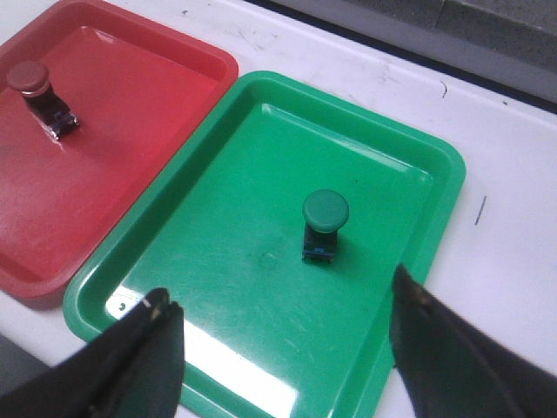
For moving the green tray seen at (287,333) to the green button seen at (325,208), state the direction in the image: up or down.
up
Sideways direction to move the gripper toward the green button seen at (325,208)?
right
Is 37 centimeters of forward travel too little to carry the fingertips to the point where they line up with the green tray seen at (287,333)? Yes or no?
No.
